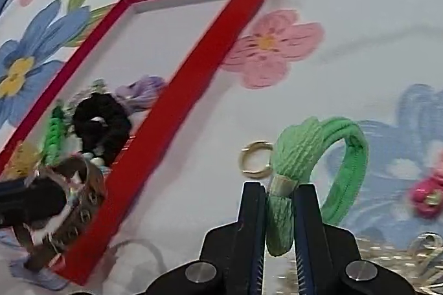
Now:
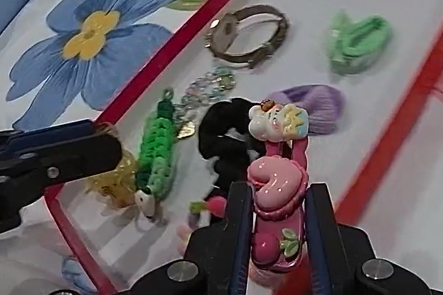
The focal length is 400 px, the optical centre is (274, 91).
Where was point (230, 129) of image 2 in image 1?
[95, 116]
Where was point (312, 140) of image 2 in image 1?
[138, 113]
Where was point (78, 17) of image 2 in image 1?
[5, 66]
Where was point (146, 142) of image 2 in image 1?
[46, 138]
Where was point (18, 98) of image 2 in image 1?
out of view
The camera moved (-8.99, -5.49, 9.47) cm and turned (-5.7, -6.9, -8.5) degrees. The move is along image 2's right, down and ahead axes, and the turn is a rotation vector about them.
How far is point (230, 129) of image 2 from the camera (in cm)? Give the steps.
Same point in image 1: (95, 116)
Lens distortion: too large to triangulate
Estimated depth ≈ 23.9 cm
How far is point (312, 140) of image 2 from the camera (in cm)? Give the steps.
Same point in image 1: (138, 113)
Lens distortion: too large to triangulate
Estimated depth ≈ 23.0 cm
